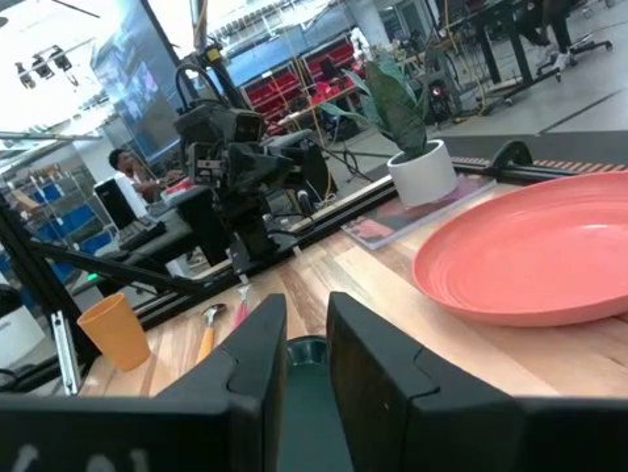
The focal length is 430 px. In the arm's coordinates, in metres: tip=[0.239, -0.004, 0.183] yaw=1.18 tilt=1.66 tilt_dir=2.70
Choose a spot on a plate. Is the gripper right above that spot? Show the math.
Plate: pixel (559, 264)
Going straight down, the gripper lands: below the image
Offset right in the image ≈ 0.203 m
Offset up in the image ≈ 0.285 m
Image right, in the arm's axes = (cos(yaw), sin(yaw)) = (cos(1.18), sin(1.18)) = (0.381, 0.925)
Image up, in the arm's axes = (-sin(yaw), cos(yaw)) = (-0.925, 0.381)
Move = offset right × image right + offset up × image up = 0.203 × (0.381, 0.925) + 0.285 × (-0.925, 0.381) = (-0.186, 0.296) m
New position = tip + move = (0.239, -0.004) + (-0.186, 0.296) = (0.053, 0.292) m
Distance to move = √((-0.186)² + 0.296²) = 0.350 m
Lined up (within 0.02 m)? 0.350 ≥ 0.02, so no
